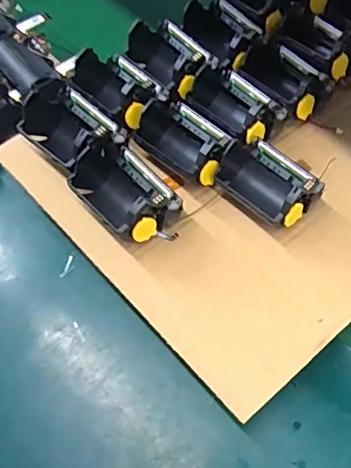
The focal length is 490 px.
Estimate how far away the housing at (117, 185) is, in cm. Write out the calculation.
Opposite edges: (82, 152), (162, 232)
True size ≈ 8.3 cm
Size in pixels = √((162 − 82)² + (232 − 152)²) = 113 px
Depth = focal length × true size / size in pixels = 490 × 8.3 / 113 = 36.0 cm
